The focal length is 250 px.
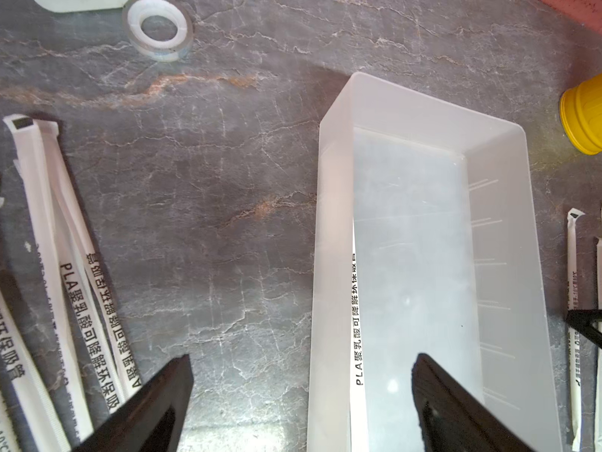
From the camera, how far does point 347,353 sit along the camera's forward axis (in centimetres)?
14.4

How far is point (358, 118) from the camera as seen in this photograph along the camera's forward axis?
0.22 m

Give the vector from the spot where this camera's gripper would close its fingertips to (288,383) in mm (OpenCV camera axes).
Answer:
(-8, 56, 87)

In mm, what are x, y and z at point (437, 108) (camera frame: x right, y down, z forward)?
(108, -87, 201)

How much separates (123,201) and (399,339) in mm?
229

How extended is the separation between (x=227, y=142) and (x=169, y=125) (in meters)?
0.04

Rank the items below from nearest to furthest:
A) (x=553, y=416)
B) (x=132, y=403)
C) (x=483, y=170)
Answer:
1. (x=132, y=403)
2. (x=553, y=416)
3. (x=483, y=170)

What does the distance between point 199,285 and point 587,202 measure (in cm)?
47.7

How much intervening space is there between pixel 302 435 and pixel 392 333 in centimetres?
9.8

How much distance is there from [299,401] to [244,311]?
0.07 meters

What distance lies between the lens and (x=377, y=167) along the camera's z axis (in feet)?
0.76

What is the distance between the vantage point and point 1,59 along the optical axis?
0.519 ft

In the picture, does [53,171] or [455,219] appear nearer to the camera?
[53,171]

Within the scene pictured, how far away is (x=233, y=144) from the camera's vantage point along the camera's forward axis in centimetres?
19.7

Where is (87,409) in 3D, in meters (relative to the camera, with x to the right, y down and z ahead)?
(-0.121, 0.097, 0.143)

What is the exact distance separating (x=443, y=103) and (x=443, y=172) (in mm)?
80

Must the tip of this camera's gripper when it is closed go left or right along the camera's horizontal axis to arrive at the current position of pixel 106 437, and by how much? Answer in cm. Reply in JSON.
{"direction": "left", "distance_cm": 4.6}

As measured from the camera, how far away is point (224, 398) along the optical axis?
16.8 centimetres

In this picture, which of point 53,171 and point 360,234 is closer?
point 53,171

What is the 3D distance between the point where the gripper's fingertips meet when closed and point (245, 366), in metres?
0.10

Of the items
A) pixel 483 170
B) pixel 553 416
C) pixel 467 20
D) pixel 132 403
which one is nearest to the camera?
pixel 132 403

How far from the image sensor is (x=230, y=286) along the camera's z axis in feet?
0.59

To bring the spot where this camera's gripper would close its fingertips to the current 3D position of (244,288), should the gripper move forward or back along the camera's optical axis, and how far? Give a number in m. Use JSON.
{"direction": "forward", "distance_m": 0.087}

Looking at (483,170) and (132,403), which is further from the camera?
(483,170)

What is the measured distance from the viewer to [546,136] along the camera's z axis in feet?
1.08

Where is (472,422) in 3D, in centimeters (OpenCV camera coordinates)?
(4.3, 4.6, 6.4)

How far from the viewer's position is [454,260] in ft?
0.80
